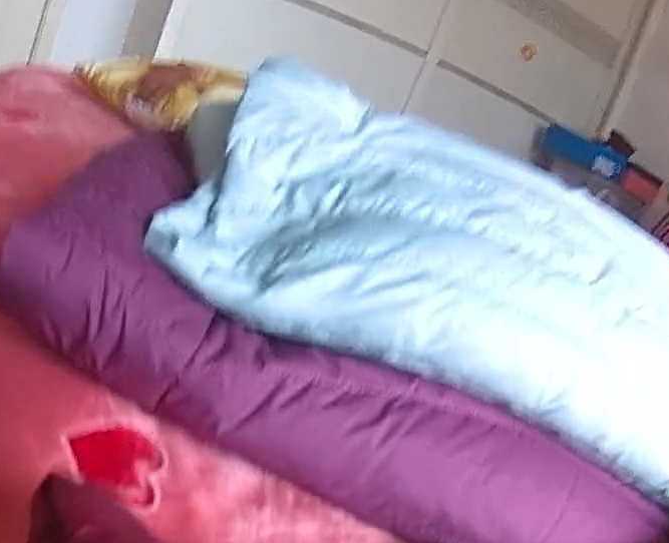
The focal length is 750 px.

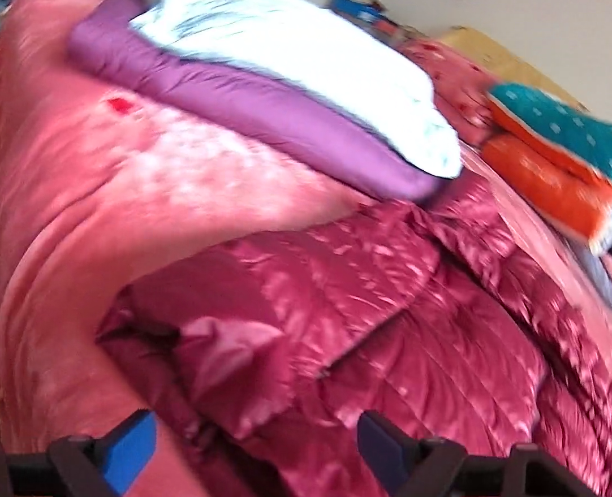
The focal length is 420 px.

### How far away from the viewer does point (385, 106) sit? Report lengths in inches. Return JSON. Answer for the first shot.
{"result_in": 88.9}

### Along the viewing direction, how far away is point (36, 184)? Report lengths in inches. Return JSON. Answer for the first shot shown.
{"result_in": 20.8}

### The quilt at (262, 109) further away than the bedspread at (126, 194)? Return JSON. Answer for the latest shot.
{"result": true}

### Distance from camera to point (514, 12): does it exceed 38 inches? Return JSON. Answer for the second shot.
{"result": true}

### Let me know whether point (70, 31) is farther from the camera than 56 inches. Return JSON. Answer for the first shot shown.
{"result": true}

